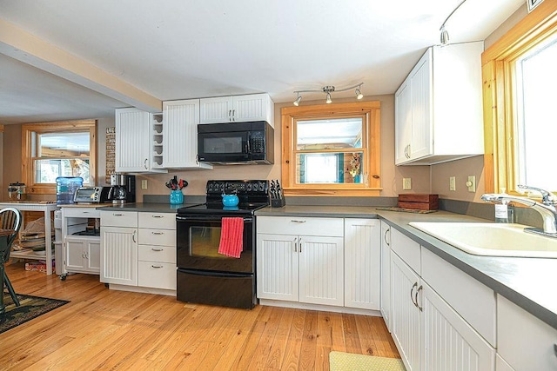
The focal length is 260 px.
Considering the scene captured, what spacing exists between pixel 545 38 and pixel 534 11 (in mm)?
155

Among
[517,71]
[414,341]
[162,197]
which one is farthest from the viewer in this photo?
[162,197]

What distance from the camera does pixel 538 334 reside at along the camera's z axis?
1.84ft

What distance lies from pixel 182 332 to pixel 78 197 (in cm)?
241

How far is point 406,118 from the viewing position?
2.27 meters

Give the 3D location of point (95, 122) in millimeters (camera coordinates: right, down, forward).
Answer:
(-2628, -899, 3703)

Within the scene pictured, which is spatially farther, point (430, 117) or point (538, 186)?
point (430, 117)

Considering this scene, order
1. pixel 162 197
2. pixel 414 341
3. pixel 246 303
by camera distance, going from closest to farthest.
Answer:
pixel 414 341
pixel 246 303
pixel 162 197

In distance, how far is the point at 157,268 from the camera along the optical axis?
254 cm

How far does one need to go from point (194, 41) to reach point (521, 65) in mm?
2079

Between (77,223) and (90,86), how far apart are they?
1890mm

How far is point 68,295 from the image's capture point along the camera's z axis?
2.57 metres

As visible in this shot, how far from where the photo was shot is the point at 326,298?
2195 millimetres

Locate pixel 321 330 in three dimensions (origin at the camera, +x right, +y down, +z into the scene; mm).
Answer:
(329, 1111, 1973)

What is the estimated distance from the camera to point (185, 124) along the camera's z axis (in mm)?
2896

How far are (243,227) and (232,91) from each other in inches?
55.6

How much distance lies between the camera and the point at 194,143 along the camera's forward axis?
2871mm

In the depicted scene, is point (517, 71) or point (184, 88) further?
point (184, 88)

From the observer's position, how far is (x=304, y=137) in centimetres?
296

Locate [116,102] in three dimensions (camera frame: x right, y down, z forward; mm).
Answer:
(-1858, -956, 2955)

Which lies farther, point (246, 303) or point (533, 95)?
point (246, 303)

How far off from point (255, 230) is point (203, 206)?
0.70 m

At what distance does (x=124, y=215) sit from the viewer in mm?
2623
